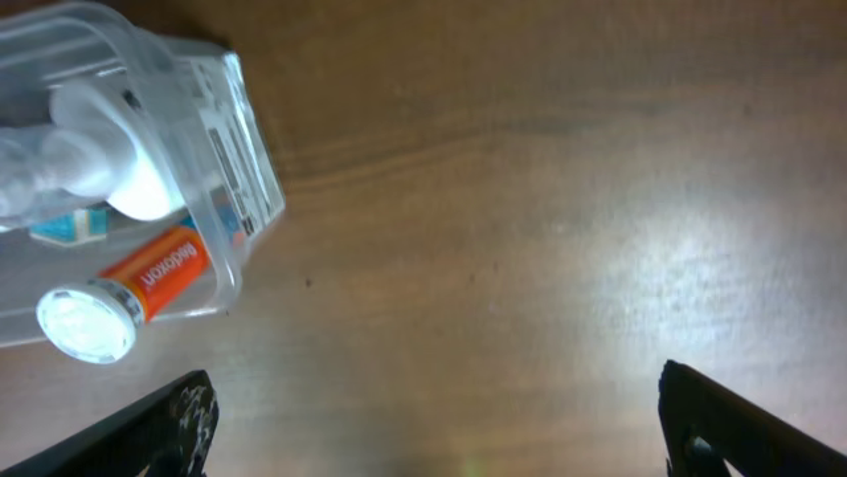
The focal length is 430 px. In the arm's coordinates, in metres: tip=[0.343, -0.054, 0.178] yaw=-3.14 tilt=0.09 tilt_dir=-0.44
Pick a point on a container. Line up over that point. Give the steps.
Container: at (69, 41)
Where the gripper would land: (445, 178)
Gap right in the image ≈ -0.145 m
Gap up in the image ≈ 0.074 m
Image right, in the arm's axes = (cos(yaw), sin(yaw)) = (cos(-3.14), sin(-3.14)) = (-1.000, -0.002)
Image up, in the arm's axes = (-sin(yaw), cos(yaw)) = (0.002, -1.000)
Move = gap right · image right + gap up · image up = -0.145 · (-1.000, -0.002) + 0.074 · (0.002, -1.000) = (0.145, -0.074) m
Goal = tip + move = (0.343, -0.054) + (0.145, -0.074) = (0.488, -0.128) m
Distance to move = √(0.145² + (-0.074)²) = 0.163 m
Already lined up (within 0.02 m)? 0.163 ≥ 0.02, so no
